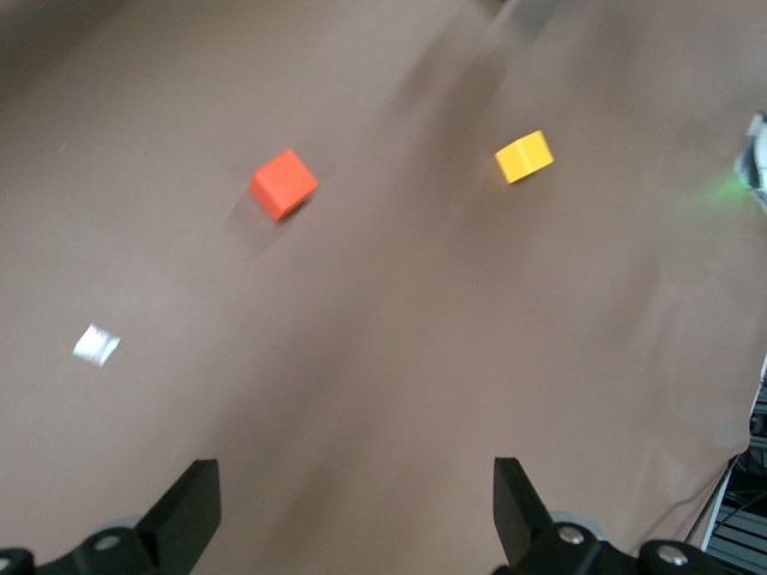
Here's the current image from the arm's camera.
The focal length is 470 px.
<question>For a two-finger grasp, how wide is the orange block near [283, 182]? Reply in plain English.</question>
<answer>I'd put it at 6.2 centimeters.</answer>
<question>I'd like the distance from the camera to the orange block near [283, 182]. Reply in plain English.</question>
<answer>Looks like 50.0 centimeters.</answer>
